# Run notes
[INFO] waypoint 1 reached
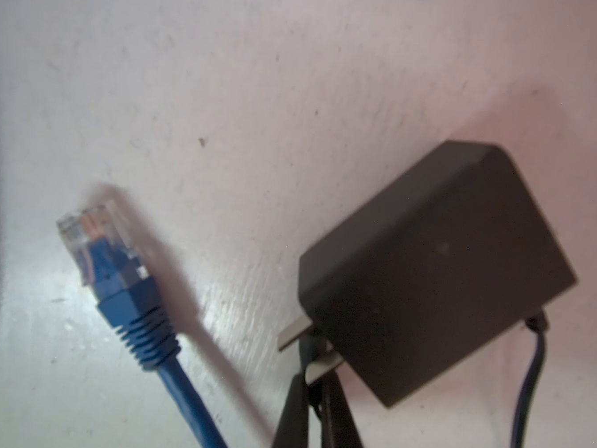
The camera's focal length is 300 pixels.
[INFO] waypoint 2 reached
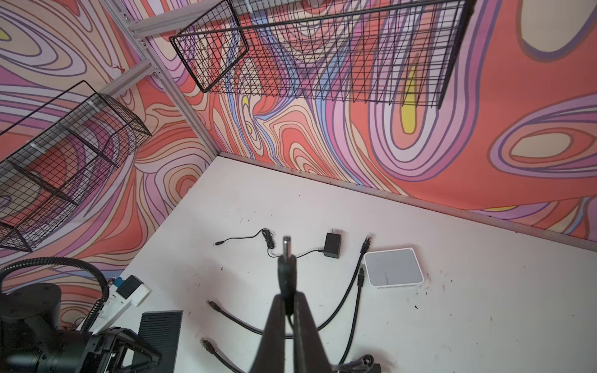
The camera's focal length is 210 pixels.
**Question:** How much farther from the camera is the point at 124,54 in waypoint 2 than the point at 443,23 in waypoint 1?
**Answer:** 55.8 centimeters

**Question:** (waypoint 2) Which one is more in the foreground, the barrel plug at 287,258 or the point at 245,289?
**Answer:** the barrel plug at 287,258

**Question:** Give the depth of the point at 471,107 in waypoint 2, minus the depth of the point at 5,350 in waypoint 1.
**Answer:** 26.0 centimeters

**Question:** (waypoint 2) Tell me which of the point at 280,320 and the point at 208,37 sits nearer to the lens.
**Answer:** the point at 280,320

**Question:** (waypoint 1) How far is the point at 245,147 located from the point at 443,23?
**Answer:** 5.5 centimeters

